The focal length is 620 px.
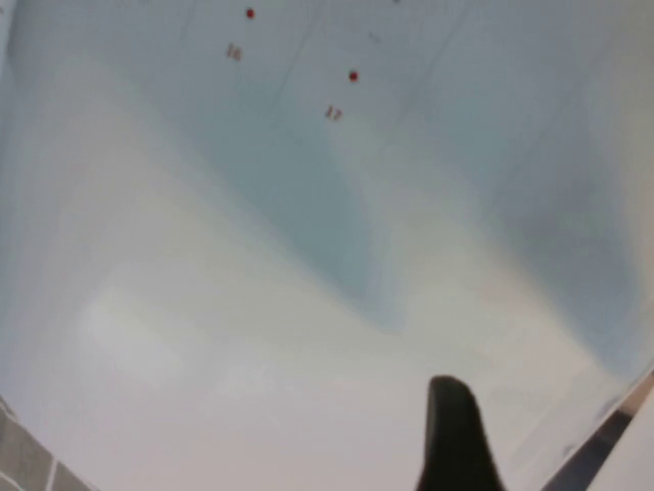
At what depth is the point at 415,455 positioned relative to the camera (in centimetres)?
16.0

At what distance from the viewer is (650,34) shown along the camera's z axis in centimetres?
11.6

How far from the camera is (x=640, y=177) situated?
0.122m

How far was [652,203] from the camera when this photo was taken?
0.401 feet

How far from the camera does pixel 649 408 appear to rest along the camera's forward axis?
13.5cm

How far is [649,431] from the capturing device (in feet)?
0.444

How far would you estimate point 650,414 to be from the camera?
5.31 inches

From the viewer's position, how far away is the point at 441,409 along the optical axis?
0.102m
